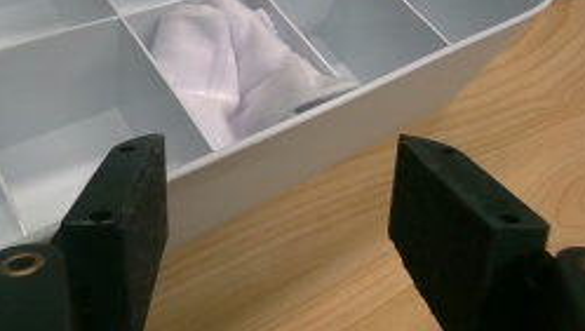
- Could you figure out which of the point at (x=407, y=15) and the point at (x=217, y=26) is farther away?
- From the camera's viewpoint, the farther of the point at (x=407, y=15) and the point at (x=217, y=26) is the point at (x=407, y=15).
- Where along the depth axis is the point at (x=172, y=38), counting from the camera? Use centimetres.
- The point at (x=172, y=38) sits 23.3 cm from the camera.
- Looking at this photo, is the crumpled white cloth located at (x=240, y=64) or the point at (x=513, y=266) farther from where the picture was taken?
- Of the pair the crumpled white cloth located at (x=240, y=64) and the point at (x=513, y=266), the one farther out is the crumpled white cloth located at (x=240, y=64).
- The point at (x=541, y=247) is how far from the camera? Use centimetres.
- From where the picture was taken, the point at (x=541, y=247) is about 7.7 cm away.
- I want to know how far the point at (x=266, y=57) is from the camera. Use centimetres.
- In camera coordinates, the point at (x=266, y=57) has a depth of 24.5 cm.
